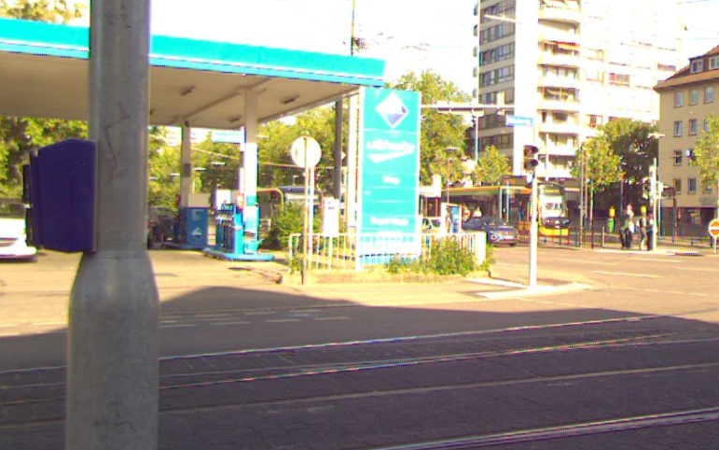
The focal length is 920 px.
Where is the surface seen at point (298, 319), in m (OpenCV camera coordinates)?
(-0.72, 1.16, 12.00)

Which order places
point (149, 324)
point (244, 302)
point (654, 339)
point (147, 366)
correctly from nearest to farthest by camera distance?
point (147, 366) → point (654, 339) → point (149, 324) → point (244, 302)

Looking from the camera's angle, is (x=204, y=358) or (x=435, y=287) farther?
(x=435, y=287)

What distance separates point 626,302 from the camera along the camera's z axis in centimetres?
1376

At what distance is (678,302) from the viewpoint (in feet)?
44.7

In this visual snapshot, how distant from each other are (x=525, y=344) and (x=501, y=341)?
0.33 metres

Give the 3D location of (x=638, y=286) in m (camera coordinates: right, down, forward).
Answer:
(5.42, 1.15, 17.27)

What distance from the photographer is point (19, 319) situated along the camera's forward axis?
12998 millimetres

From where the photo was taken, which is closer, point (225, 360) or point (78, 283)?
point (225, 360)

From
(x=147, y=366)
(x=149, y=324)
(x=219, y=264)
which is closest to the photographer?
(x=147, y=366)

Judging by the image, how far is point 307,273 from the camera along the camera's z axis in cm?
1837

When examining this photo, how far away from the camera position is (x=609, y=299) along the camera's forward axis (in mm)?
14399

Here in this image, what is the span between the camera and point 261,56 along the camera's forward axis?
2334 centimetres

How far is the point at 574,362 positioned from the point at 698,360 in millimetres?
1169

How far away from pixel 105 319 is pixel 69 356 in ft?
12.3

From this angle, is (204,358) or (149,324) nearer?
(204,358)

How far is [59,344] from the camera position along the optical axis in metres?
9.64

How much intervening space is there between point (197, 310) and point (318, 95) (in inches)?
629

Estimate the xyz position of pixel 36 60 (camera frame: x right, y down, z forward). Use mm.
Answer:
(-7750, -3895, 24141)

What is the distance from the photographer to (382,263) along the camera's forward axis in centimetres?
1901

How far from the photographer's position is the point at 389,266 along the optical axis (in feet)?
62.2

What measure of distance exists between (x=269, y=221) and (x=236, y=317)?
24.1 m

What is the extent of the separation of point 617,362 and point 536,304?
5644mm
